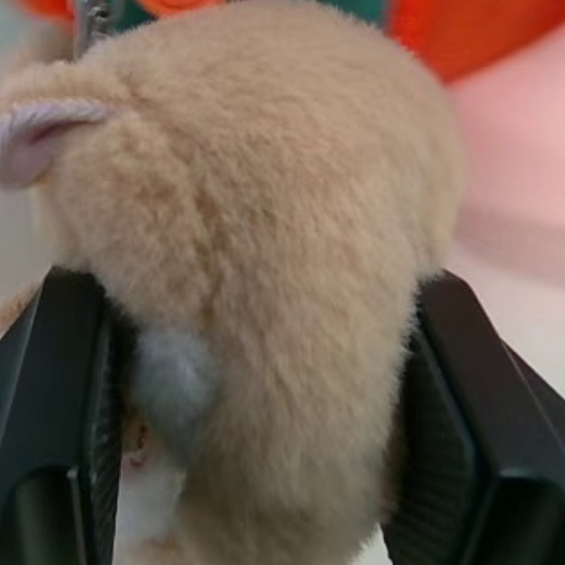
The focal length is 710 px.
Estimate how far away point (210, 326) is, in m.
0.068
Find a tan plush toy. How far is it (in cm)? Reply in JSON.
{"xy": [244, 164], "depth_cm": 6.8}
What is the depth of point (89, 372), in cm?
6.7
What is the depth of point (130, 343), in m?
0.074
